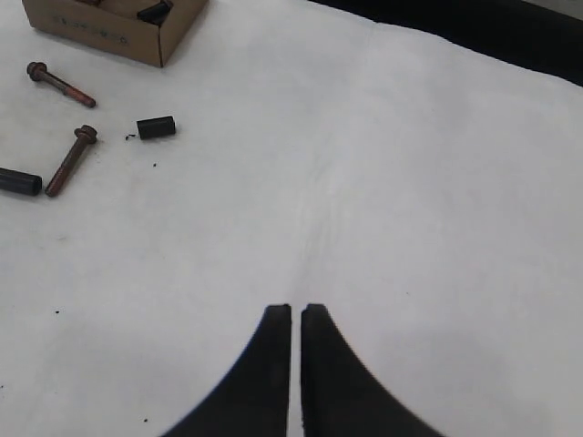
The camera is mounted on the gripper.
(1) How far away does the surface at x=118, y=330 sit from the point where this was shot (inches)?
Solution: 13.5 inches
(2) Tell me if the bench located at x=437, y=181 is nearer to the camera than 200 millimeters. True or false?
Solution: false
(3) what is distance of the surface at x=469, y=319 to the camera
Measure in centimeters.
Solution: 39.6 centimeters
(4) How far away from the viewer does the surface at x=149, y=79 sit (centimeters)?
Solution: 48.5 centimeters
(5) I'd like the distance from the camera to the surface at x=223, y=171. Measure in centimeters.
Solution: 43.7 centimeters
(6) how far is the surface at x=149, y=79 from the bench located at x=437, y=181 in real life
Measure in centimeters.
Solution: 33.1 centimeters
